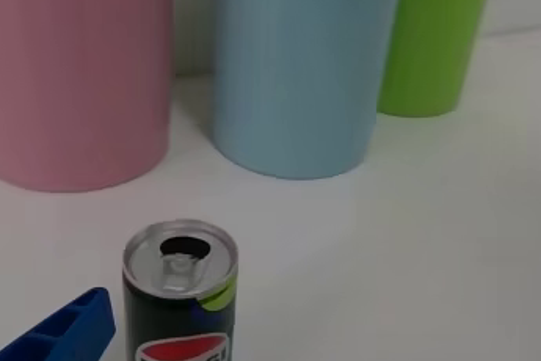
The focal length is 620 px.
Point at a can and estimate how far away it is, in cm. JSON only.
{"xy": [181, 327], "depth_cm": 27.3}
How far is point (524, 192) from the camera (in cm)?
56.5
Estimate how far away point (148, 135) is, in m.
0.499
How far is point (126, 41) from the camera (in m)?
0.442
